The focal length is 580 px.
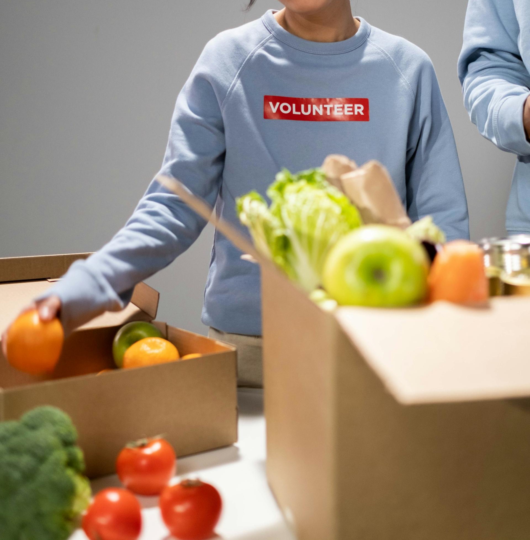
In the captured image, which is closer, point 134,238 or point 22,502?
point 22,502

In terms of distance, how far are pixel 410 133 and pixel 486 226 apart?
7.49ft

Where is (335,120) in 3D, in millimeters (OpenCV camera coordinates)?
(152, -322, 1260)

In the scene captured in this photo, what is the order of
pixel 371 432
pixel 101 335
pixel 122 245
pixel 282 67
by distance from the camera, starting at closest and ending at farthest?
pixel 371 432 < pixel 122 245 < pixel 101 335 < pixel 282 67

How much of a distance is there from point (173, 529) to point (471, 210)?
3.05 metres

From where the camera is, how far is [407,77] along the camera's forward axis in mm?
1279

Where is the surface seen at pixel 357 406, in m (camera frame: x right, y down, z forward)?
(0.08, 0.12, 0.52)

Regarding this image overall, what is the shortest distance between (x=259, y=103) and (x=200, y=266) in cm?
186

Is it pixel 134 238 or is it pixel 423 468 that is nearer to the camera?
pixel 423 468

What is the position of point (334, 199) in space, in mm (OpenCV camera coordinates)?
(75, -77, 633)

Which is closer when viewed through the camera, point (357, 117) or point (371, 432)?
point (371, 432)

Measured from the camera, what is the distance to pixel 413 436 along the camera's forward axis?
537mm

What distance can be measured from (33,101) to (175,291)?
45.2 inches

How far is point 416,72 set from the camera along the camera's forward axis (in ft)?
4.20

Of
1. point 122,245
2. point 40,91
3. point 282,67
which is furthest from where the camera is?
point 40,91

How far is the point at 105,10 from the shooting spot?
279cm

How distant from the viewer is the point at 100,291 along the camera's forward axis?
0.83 meters

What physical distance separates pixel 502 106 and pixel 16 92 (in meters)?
2.32

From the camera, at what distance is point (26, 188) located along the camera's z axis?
283 centimetres

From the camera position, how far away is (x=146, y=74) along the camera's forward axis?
2865 millimetres

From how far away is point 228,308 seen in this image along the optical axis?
4.25ft

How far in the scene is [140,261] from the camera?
0.92 metres

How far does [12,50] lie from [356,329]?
280 centimetres
